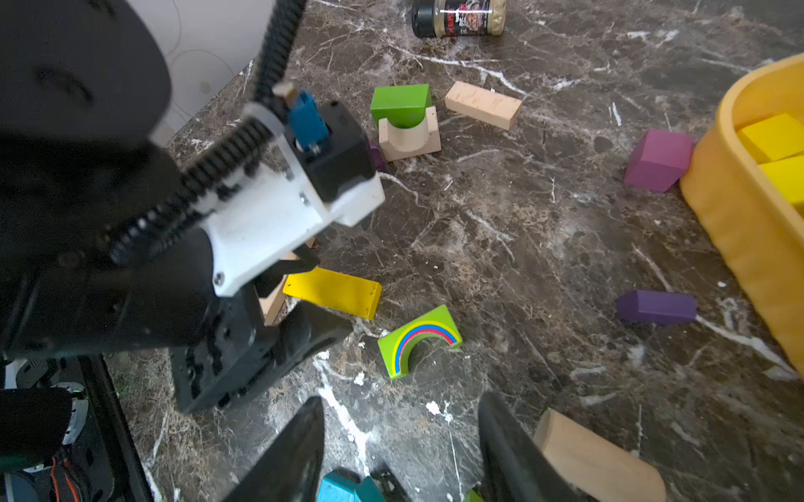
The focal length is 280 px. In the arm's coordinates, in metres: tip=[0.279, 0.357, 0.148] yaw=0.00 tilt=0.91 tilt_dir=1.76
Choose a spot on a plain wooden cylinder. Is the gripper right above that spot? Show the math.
Plain wooden cylinder: at (593, 464)
Spot straight below the gripper: (443, 395)
Offset right in the image ~ 0.086 m
Offset up in the image ~ -0.031 m
Image right, in the arm's axes = (cos(yaw), sin(yaw)) = (cos(0.00), sin(0.00)) = (1.000, 0.000)
Image up, in the arm's axes = (-sin(yaw), cos(yaw)) = (0.000, 1.000)
Move = offset right * image right + offset up * image up = 0.086 * (1.000, 0.000) + (-0.031) * (0.000, 1.000) = (0.086, -0.031) m
New position = tip + move = (0.279, 0.357) + (0.086, -0.031) = (0.365, 0.326) m
Length of the move = sqrt(0.086**2 + (-0.031)**2) = 0.091 m
Lined up (within 0.02 m)? 0.091 >= 0.02, so no
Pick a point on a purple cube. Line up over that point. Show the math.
Purple cube: at (657, 168)
Spot straight below the gripper: (443, 395)
Offset right in the image ~ 0.172 m
Offset up in the image ~ 0.148 m
Image right, in the arm's axes = (cos(yaw), sin(yaw)) = (cos(0.00), sin(0.00)) = (1.000, 0.000)
Image up, in the arm's axes = (-sin(yaw), cos(yaw)) = (0.000, 1.000)
Move = offset right * image right + offset up * image up = 0.172 * (1.000, 0.000) + 0.148 * (0.000, 1.000) = (0.172, 0.148) m
New position = tip + move = (0.279, 0.357) + (0.172, 0.148) = (0.451, 0.505) m
Length of the move = sqrt(0.172**2 + 0.148**2) = 0.227 m
Already lined up (within 0.02 m)? 0.227 >= 0.02, so no
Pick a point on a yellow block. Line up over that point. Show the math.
Yellow block: at (333, 290)
Spot straight below the gripper: (443, 395)
Offset right in the image ~ -0.092 m
Offset up in the image ~ 0.078 m
Image right, in the arm's axes = (cos(yaw), sin(yaw)) = (cos(0.00), sin(0.00)) = (1.000, 0.000)
Image up, in the arm's axes = (-sin(yaw), cos(yaw)) = (0.000, 1.000)
Move = offset right * image right + offset up * image up = -0.092 * (1.000, 0.000) + 0.078 * (0.000, 1.000) = (-0.092, 0.078) m
New position = tip + move = (0.279, 0.357) + (-0.092, 0.078) = (0.187, 0.435) m
Length of the move = sqrt((-0.092)**2 + 0.078**2) = 0.121 m
Already lined up (within 0.02 m)? 0.121 >= 0.02, so no
